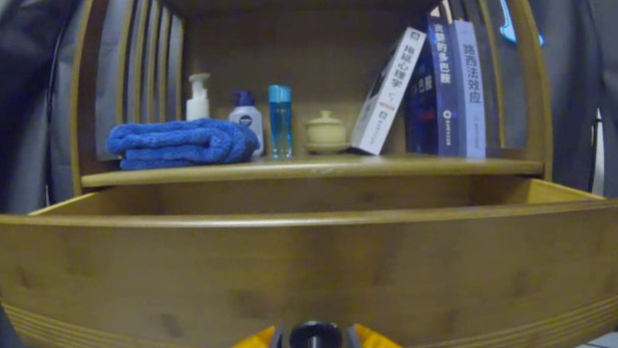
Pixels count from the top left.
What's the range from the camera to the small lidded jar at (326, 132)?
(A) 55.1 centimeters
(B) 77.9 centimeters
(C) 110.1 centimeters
A

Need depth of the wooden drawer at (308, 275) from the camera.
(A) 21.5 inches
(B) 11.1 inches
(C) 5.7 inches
C

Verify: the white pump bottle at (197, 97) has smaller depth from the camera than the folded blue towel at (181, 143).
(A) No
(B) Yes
A

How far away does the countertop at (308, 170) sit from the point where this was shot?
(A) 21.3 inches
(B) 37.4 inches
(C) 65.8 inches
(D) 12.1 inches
D

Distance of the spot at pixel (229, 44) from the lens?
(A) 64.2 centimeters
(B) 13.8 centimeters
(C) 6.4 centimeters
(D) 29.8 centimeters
A

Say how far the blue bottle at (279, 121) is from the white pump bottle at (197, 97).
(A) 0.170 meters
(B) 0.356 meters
A

